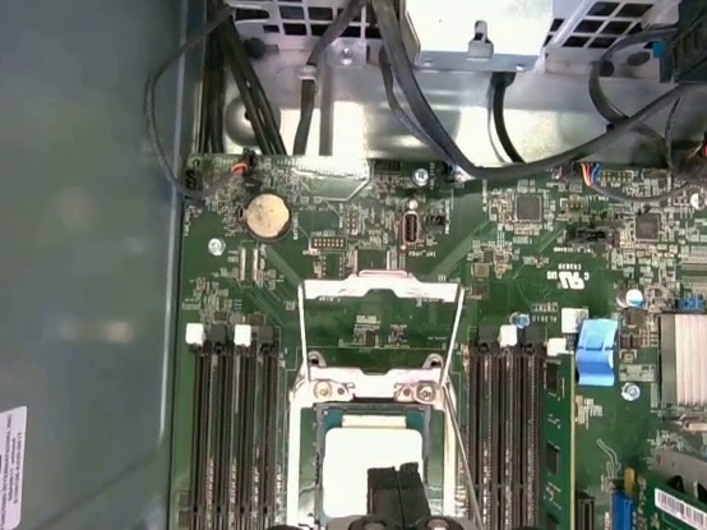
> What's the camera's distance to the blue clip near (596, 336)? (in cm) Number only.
23.1
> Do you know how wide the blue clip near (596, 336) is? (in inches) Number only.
0.7
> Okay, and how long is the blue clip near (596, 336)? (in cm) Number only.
3.0
